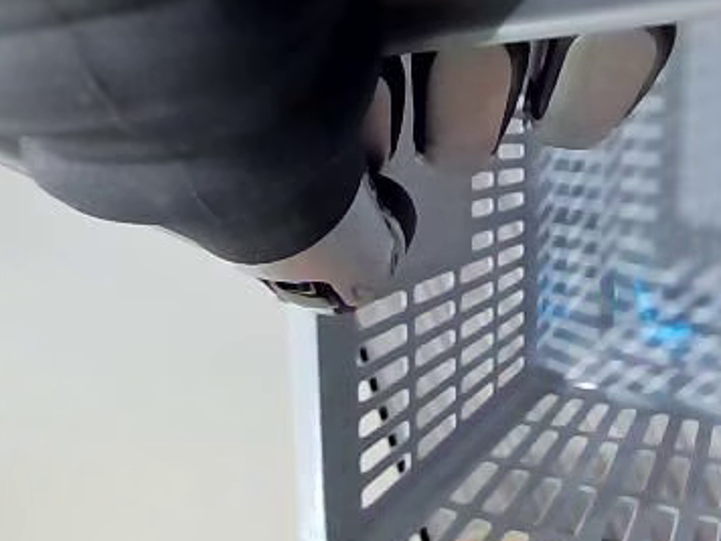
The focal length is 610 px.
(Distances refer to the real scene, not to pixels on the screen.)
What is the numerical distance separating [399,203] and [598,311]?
24.7cm

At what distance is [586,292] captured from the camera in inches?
12.67

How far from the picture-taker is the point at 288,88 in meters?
0.060

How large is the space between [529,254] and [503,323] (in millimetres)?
40

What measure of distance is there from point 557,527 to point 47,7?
10.49 inches

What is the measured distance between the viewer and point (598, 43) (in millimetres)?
79

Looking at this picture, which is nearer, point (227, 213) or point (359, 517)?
point (227, 213)

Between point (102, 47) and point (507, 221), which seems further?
point (507, 221)

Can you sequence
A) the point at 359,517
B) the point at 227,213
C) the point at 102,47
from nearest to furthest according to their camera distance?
1. the point at 102,47
2. the point at 227,213
3. the point at 359,517

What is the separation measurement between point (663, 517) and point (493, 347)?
103mm

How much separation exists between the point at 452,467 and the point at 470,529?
0.028m

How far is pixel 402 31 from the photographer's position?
7.0cm

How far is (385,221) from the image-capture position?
9.6cm

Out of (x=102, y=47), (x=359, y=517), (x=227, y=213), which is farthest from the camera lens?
(x=359, y=517)

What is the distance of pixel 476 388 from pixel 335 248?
233 mm

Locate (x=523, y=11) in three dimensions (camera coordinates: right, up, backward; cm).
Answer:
(1.8, 2.8, -6.5)

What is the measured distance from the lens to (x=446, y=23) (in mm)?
69

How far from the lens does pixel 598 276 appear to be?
31.7 centimetres

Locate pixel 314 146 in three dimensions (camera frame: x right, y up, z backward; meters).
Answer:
(-0.005, 0.014, -0.068)

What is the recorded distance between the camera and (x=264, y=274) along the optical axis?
0.089 metres

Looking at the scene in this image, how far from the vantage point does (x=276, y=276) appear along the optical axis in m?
0.090

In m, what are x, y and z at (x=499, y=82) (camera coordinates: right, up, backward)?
(0.020, 0.027, -0.085)
